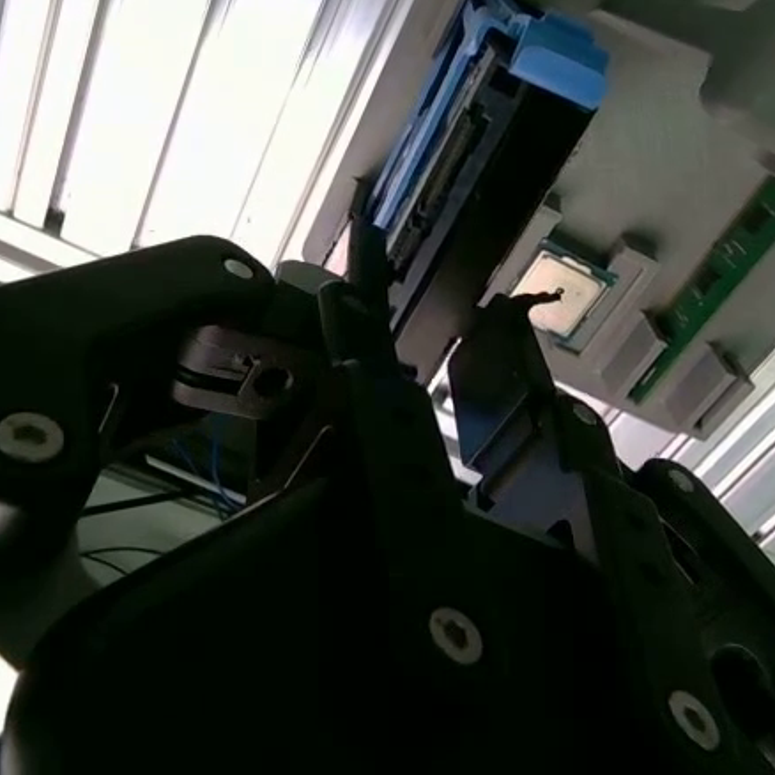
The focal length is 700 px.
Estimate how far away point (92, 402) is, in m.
0.080
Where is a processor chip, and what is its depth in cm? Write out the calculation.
Position in the image: (554, 271)
Endpoints: (525, 271), (586, 314)
Apparent span = √((586 - 525)² + (314 - 271)²) = 75 px
True span ≈ 3.3 cm
Depth = focal length · true span / apparent span = 700 · 3.3 / 75 = 30.8 cm
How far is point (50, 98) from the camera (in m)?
0.288
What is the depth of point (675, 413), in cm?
32.0
